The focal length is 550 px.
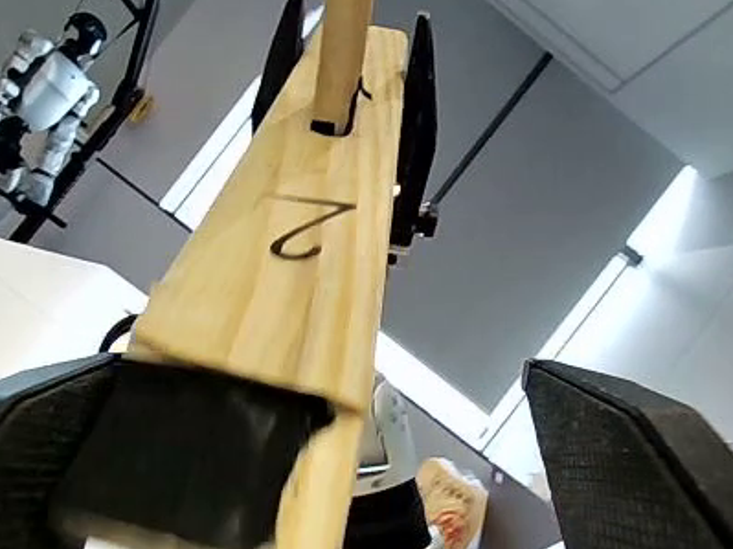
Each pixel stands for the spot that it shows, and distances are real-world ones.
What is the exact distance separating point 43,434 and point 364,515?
274 mm

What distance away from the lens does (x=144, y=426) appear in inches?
3.20

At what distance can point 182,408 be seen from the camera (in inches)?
3.29

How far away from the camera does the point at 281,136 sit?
146 mm

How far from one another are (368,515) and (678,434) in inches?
10.91

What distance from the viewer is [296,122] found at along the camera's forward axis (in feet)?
0.499

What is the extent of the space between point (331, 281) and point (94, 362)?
0.141 feet

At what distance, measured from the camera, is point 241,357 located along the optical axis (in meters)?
0.088

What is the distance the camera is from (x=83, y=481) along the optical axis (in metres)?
0.074

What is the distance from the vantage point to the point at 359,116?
0.159 metres

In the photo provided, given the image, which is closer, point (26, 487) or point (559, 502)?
point (26, 487)

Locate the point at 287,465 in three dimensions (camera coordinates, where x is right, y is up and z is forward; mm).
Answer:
(-11, -28, 78)

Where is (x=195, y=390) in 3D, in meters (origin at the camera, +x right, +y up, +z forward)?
(-0.027, -0.018, 0.086)

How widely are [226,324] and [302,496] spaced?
0.033 m

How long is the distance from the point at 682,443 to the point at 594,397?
1.5cm

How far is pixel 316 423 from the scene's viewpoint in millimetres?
84

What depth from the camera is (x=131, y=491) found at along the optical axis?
7.4cm

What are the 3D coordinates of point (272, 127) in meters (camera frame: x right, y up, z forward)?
(-0.025, 0.038, 0.150)

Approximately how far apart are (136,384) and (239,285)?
25mm
